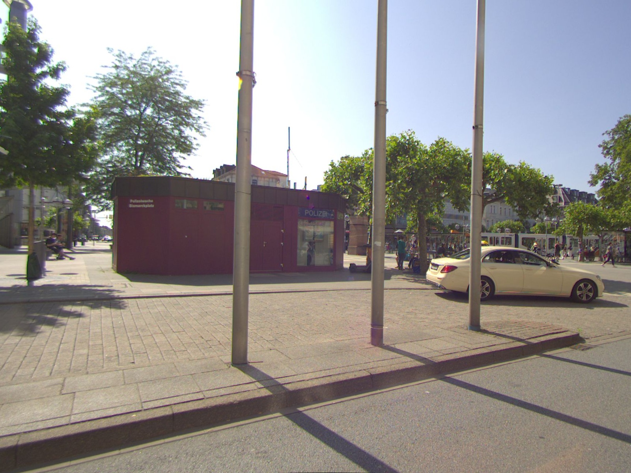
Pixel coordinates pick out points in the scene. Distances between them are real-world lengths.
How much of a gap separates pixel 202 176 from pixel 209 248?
307 centimetres

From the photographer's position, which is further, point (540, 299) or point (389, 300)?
point (540, 299)

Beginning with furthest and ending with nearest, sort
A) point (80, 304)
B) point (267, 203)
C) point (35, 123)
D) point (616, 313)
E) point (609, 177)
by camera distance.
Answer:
1. point (609, 177)
2. point (267, 203)
3. point (35, 123)
4. point (616, 313)
5. point (80, 304)

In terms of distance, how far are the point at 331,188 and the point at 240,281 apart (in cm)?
1588

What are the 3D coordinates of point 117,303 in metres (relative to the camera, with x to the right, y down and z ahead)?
(-3.96, 1.29, 7.93)

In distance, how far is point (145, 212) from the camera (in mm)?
13788

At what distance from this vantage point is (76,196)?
130ft

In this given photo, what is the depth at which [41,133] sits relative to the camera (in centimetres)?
1046

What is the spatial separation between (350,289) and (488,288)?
3.79 metres

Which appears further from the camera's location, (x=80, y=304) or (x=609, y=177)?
(x=609, y=177)

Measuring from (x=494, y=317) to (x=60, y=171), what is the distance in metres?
12.0

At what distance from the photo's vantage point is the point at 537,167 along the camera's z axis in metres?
18.5

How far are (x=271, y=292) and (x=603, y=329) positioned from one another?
7107 mm

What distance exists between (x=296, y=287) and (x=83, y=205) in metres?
36.3

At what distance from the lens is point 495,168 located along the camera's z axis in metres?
16.2

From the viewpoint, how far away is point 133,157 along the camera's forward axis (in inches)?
1822

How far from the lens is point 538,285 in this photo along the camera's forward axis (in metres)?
10.5

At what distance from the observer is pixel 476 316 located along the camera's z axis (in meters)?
7.63

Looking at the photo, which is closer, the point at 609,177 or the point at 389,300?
the point at 389,300

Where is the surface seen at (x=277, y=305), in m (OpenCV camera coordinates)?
(-0.80, 1.43, 8.38)

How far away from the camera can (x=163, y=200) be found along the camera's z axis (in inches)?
536

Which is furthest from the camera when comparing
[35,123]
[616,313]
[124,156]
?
[124,156]

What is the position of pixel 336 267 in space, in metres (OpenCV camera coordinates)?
(0.97, 1.34, 17.35)
